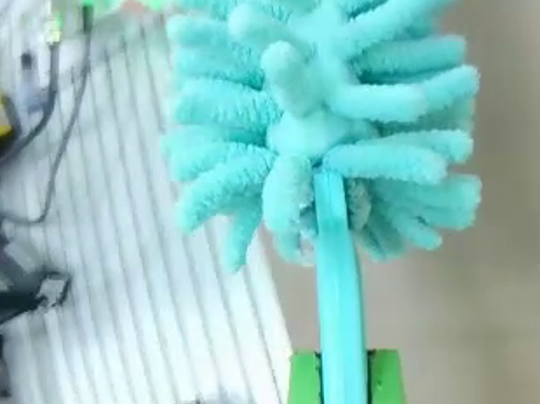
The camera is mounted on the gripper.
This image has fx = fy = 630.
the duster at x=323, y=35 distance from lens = 119 millimeters
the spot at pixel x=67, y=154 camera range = 732 millimeters
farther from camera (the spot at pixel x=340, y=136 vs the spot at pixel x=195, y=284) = The spot at pixel x=195, y=284
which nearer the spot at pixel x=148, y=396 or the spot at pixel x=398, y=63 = The spot at pixel x=398, y=63
